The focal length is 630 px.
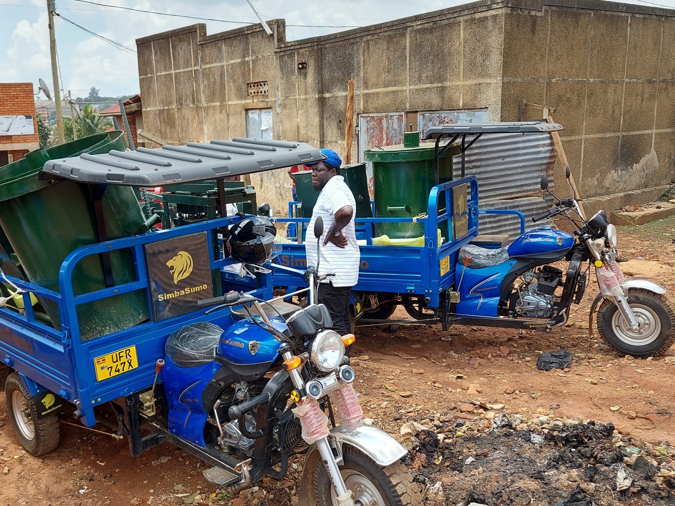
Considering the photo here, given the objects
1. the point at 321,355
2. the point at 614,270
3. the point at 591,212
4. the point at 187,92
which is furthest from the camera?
the point at 187,92

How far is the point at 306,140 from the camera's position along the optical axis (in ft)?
46.6

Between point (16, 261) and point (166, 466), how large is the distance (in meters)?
1.77

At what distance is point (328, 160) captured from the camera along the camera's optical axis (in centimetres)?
541

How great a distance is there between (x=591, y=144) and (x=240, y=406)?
1001cm

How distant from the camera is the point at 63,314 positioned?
11.3 ft

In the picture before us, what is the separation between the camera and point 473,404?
193 inches

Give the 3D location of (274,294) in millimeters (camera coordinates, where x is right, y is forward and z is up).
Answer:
(-742, 7320, -484)

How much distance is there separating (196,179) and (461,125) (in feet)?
11.3

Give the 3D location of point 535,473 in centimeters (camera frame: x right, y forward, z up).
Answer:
(114, 371, -128)

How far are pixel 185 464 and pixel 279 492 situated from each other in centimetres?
86

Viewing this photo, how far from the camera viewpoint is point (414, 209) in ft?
21.7

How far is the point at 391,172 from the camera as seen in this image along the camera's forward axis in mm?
6648

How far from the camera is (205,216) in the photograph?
15.6 feet

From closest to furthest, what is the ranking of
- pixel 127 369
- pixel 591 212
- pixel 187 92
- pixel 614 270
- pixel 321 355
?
pixel 321 355
pixel 127 369
pixel 614 270
pixel 591 212
pixel 187 92

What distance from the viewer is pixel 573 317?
7459 mm

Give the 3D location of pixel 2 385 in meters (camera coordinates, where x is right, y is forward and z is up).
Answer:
(-2.80, 4.99, -1.11)

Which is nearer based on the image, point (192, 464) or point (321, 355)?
point (321, 355)

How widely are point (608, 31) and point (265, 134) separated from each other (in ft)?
24.8

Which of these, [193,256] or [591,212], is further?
[591,212]

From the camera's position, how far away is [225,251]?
173 inches

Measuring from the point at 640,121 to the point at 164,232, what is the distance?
445 inches

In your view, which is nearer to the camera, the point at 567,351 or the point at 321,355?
the point at 321,355
